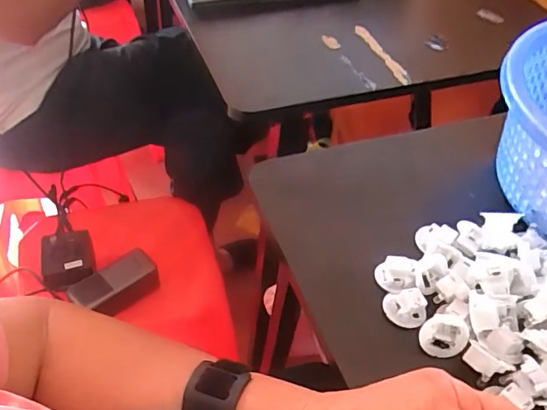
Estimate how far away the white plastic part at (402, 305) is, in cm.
36.7
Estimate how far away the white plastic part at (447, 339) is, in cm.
34.7
